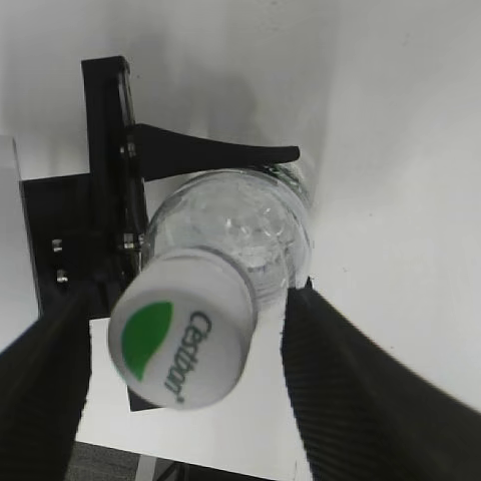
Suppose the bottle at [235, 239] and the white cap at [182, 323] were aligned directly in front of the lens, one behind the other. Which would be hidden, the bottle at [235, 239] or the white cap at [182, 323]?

the bottle

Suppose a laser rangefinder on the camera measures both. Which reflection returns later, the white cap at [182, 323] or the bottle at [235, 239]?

the bottle

